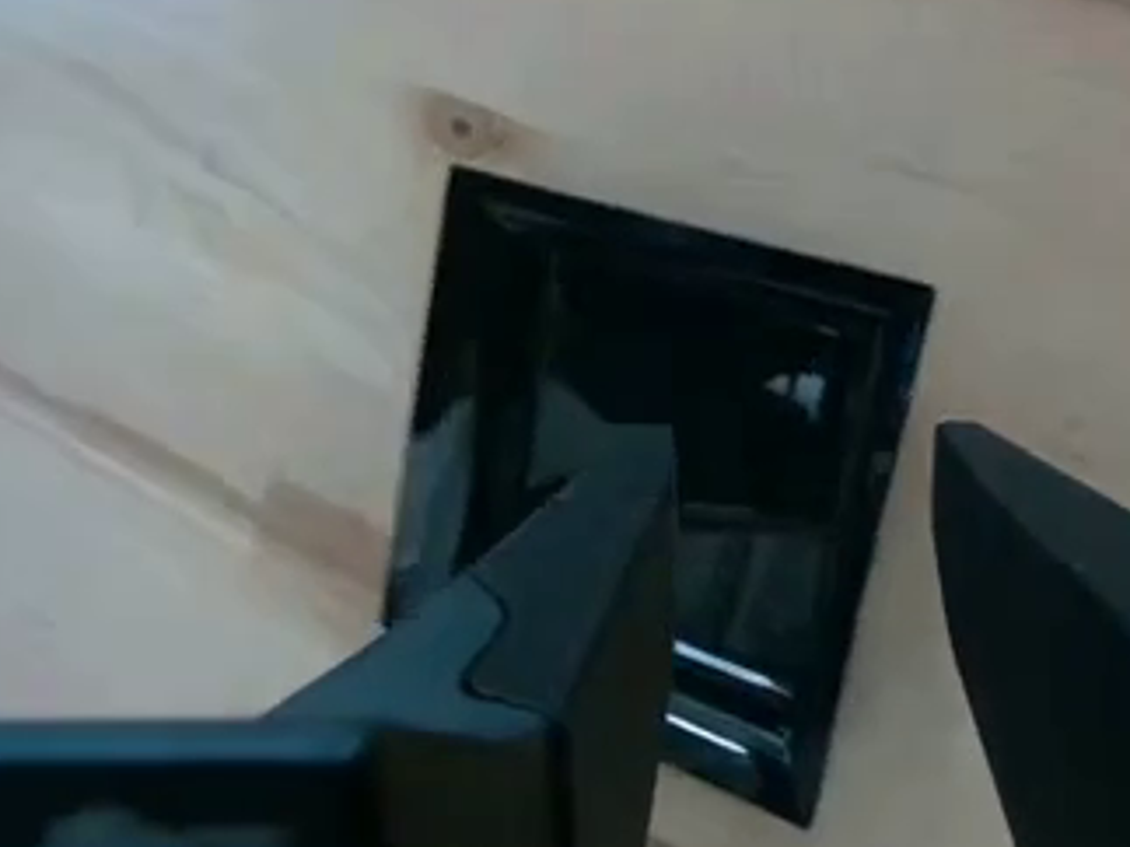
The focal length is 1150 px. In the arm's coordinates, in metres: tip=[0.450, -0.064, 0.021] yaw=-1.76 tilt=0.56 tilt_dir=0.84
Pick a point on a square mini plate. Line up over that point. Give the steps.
Square mini plate: pixel (624, 316)
Where the gripper would land: (901, 446)
Error right in the picture ≈ -0.033 m
Error up in the picture ≈ 0.013 m
Picture right, in the arm's axes = (cos(yaw), sin(yaw)) = (cos(-1.76), sin(-1.76)) = (-0.188, -0.982)
Picture up, in the arm's axes = (-sin(yaw), cos(yaw)) = (0.982, -0.188)
Move = error right · picture right + error up · picture up = -0.033 · (-0.188, -0.982) + 0.013 · (0.982, -0.188) = (0.019, 0.030) m
Goal = tip + move = (0.450, -0.064) + (0.019, 0.030) = (0.469, -0.034) m
Length of the move = √(0.019² + 0.030²) = 0.036 m
Lined up to begin with (within 0.02 m)? 0.036 ≥ 0.02, so no
